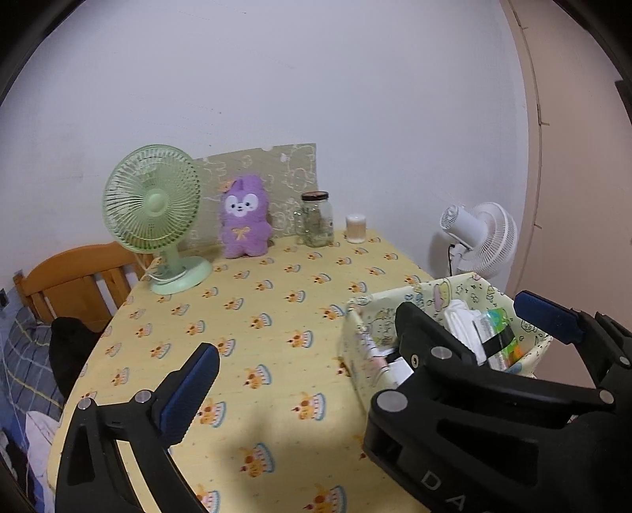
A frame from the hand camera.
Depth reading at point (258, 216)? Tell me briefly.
60.2cm, roughly.
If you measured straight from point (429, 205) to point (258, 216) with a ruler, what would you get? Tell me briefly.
Just about 60.2cm.
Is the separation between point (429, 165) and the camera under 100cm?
Yes
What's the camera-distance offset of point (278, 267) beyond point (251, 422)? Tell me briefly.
I'd say 33.1cm.
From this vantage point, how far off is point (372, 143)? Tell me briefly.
Estimated at 66.2cm.
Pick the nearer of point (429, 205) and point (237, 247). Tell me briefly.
The closer one is point (237, 247).
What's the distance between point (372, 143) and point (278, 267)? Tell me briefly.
Best guess: 48.0cm.
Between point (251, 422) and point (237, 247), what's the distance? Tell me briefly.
Estimated: 46.9cm.
